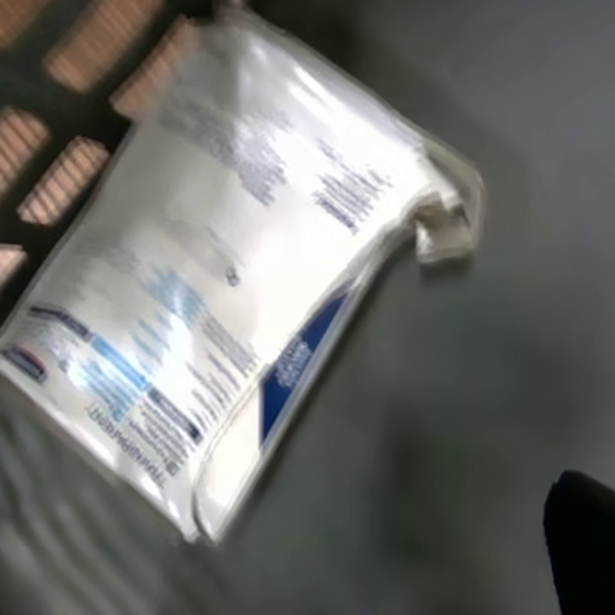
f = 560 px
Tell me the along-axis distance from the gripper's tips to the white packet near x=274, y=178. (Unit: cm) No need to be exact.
Roughly 6 cm.
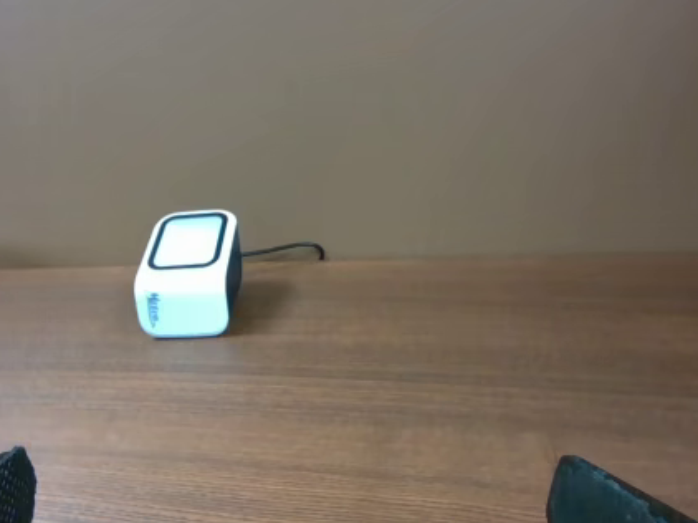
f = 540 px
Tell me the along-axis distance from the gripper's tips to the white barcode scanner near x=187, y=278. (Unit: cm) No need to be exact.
Roughly 38 cm.
